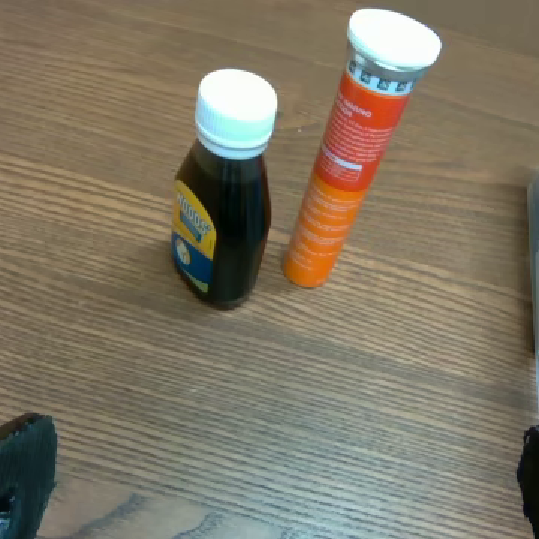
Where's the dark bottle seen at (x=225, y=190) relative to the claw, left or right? left
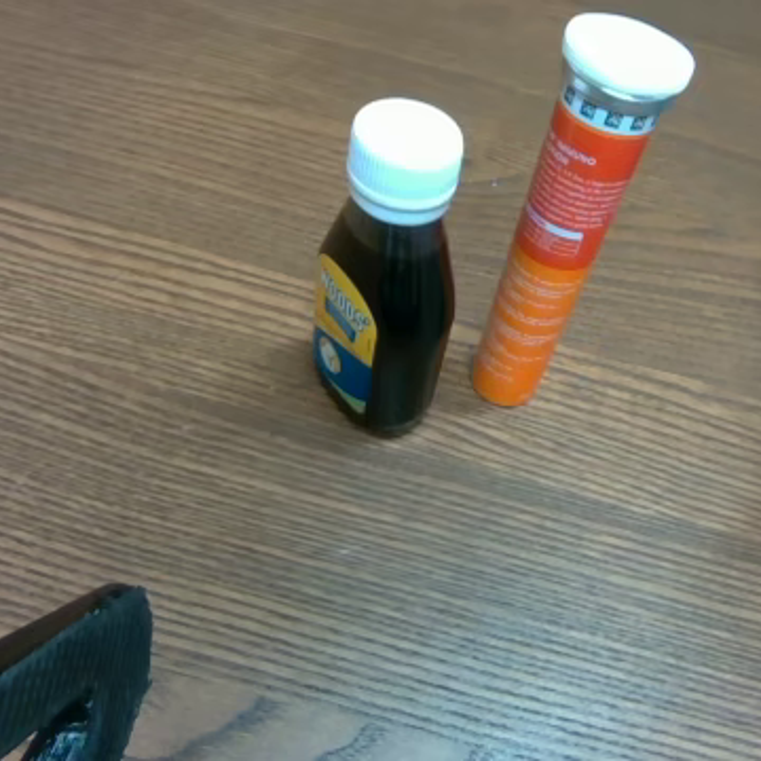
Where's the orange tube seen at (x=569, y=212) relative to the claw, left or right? right
